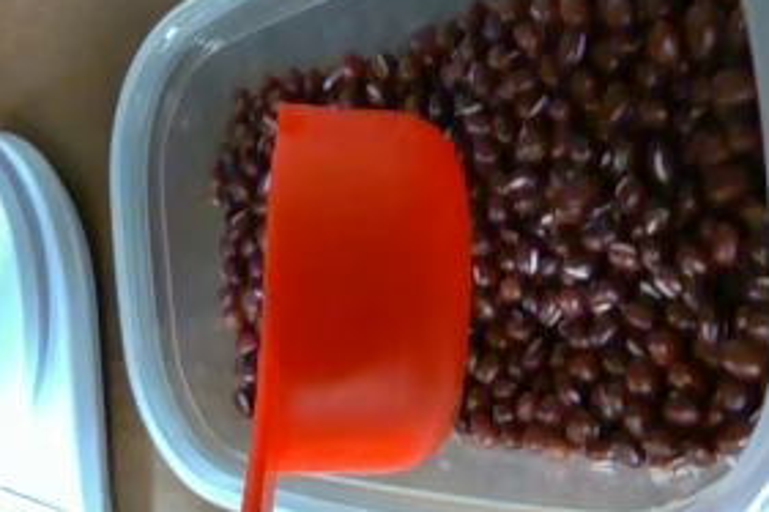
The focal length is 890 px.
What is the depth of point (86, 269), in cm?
36.6
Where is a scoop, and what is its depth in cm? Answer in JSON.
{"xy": [368, 193], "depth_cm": 11.1}
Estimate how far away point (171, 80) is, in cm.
21.1
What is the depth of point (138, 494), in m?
0.367
